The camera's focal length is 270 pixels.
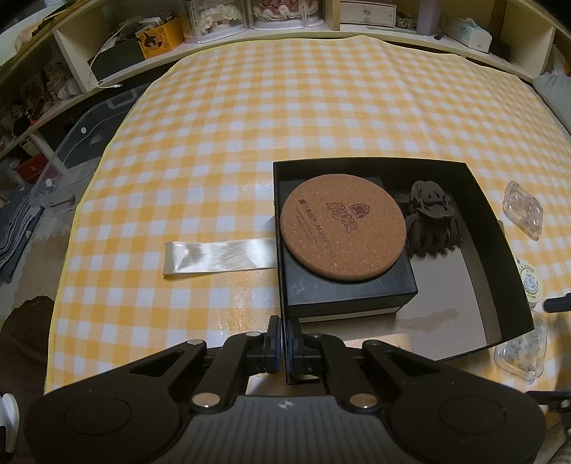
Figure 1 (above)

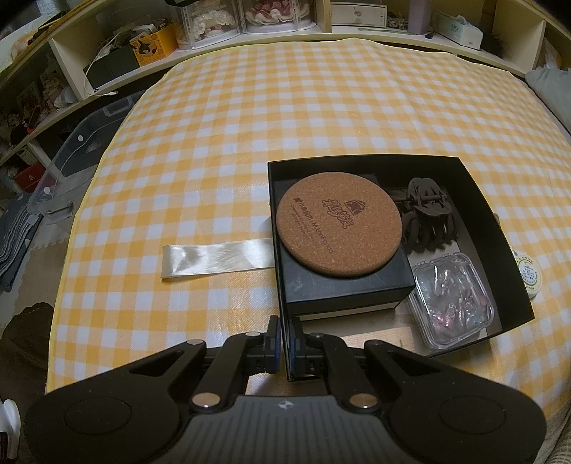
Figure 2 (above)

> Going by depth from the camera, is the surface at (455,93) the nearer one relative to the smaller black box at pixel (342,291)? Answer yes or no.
no
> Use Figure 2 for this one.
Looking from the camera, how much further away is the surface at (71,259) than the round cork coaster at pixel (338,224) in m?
It's 0.065 m farther away.
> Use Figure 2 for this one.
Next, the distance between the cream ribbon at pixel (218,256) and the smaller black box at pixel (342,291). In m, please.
About 0.129 m apart.
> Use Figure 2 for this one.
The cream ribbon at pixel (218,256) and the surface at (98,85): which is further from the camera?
I think the surface at (98,85).
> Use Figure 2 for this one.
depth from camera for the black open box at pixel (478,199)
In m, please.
It's roughly 0.197 m from the lens.
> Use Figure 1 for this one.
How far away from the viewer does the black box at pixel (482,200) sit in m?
I'd estimate 0.193 m.
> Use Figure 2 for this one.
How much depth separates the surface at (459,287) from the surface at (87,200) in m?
0.100 m.
